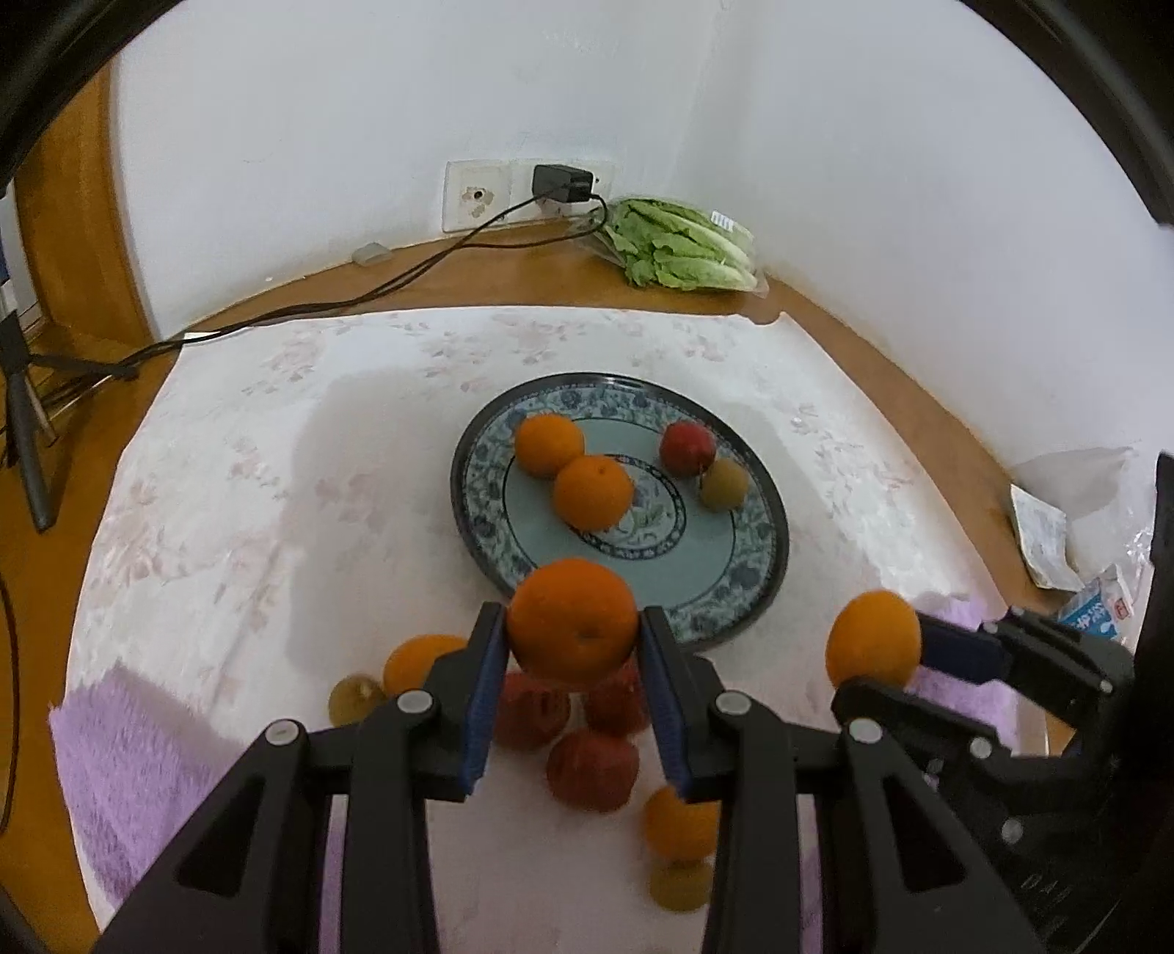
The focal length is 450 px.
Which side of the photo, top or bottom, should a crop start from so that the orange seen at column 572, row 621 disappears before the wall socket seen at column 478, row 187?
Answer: Bottom.
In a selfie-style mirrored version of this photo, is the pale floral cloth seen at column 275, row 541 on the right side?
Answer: Yes.
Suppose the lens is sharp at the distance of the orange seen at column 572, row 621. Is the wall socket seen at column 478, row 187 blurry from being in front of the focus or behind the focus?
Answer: Behind the focus.
